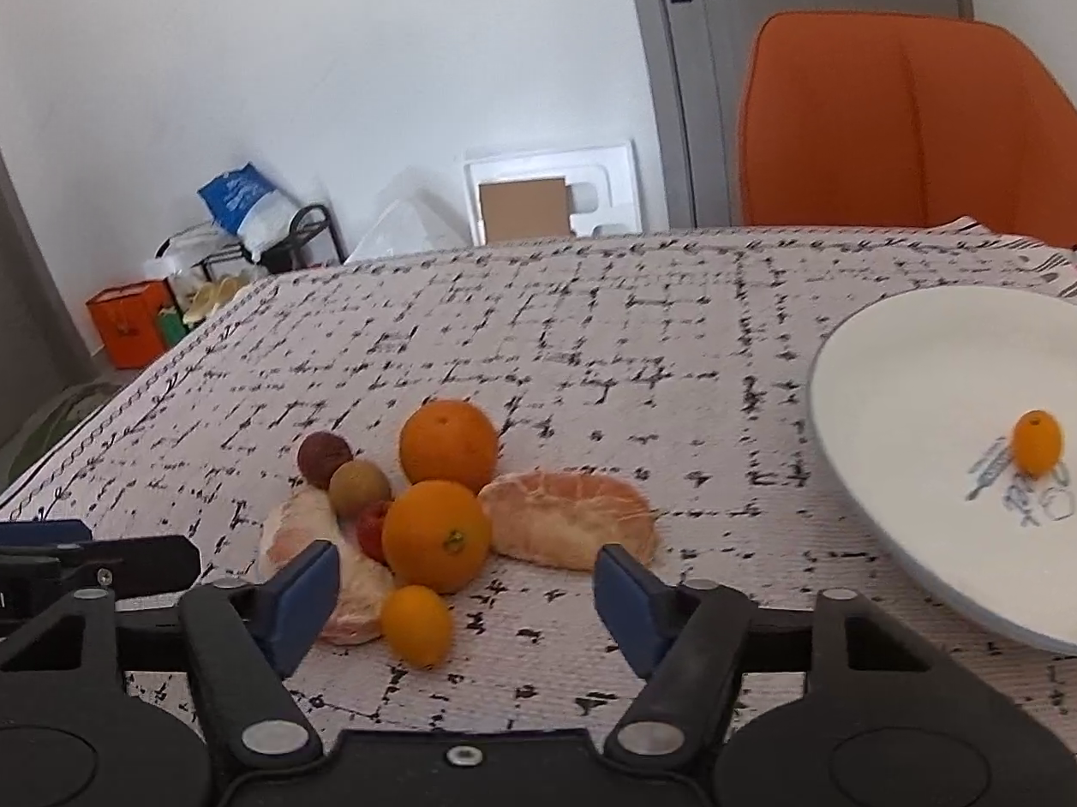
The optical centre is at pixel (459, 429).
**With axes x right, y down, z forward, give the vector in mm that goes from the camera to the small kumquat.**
(-15, 71, 193)

